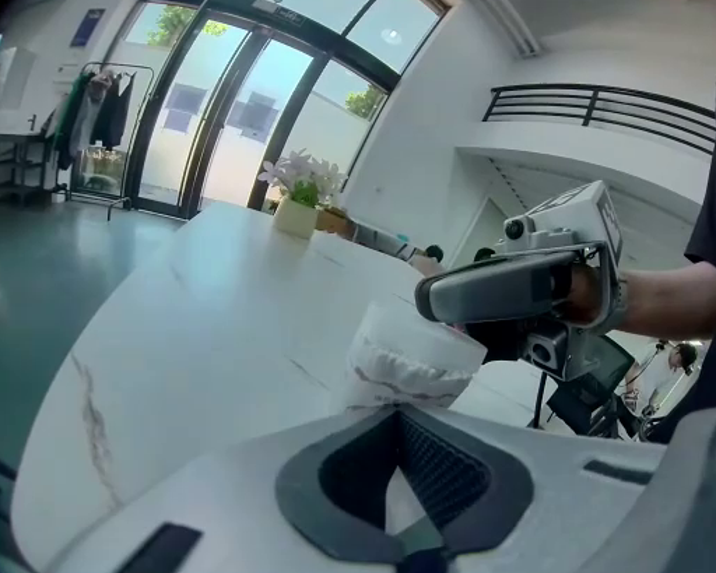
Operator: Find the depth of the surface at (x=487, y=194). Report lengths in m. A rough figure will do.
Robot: 3.35
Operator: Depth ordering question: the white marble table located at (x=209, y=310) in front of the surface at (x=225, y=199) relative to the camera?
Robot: Yes
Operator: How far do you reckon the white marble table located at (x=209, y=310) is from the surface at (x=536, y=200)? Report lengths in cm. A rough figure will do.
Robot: 487
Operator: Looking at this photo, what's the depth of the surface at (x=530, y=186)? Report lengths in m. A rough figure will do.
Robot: 2.82
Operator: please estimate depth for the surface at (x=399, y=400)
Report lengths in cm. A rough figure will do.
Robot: 10
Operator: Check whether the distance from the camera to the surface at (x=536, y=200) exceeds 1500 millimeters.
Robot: Yes
